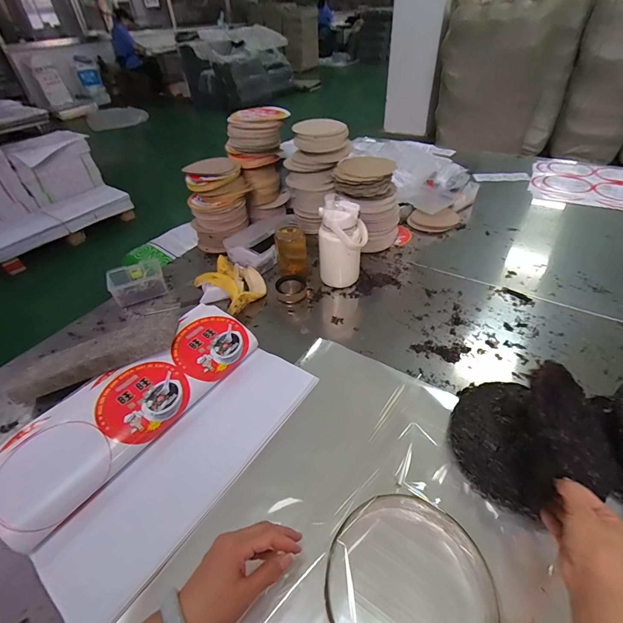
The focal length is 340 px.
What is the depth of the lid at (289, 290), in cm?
85.6
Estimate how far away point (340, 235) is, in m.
0.786
